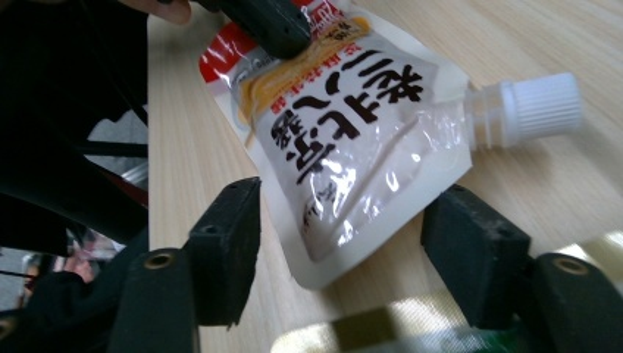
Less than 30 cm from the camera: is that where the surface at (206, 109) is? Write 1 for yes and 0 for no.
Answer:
1
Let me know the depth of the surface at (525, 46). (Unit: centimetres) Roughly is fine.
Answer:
12 cm.
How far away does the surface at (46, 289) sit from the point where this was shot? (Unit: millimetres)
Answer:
254 mm.
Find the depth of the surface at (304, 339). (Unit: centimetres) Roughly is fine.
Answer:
10 cm.
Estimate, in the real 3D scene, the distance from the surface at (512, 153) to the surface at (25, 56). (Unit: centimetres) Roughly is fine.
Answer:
29 cm.
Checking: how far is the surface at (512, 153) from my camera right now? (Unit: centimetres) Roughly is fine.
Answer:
11 cm.
